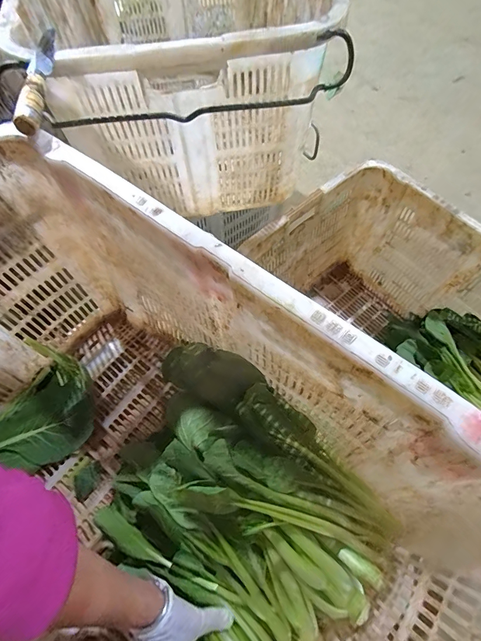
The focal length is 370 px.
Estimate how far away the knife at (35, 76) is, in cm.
44.1
